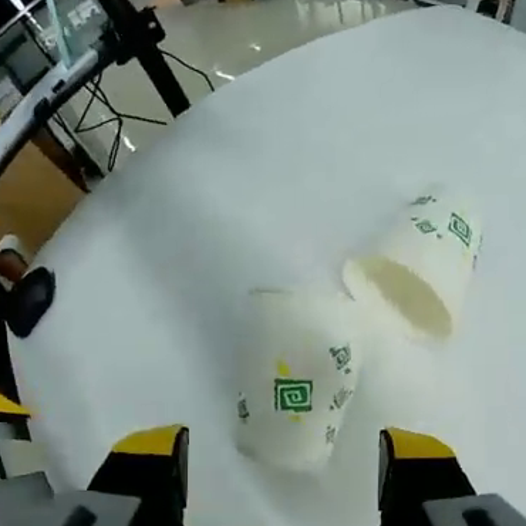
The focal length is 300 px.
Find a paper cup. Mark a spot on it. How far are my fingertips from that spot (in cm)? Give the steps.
Where the fingertips would meet: pixel (306, 408), depth ≈ 12.8 cm
Paper cup: pixel (300, 356), depth ≈ 12.8 cm
Forward = object depth - fingertip depth = 12.8 - 12.8 = 0.0 cm
Right of the fingertips ≈ -0.3 cm
Down from the fingertips ≈ -2.5 cm
Distance = sqrt(forward^2 + right^2 + down^2) = sqrt(0.0^2 + (-0.3)^2 + (-2.5)^2) = 2.5 cm
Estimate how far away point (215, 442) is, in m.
0.180
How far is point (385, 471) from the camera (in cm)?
8.1
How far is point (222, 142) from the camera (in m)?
0.295
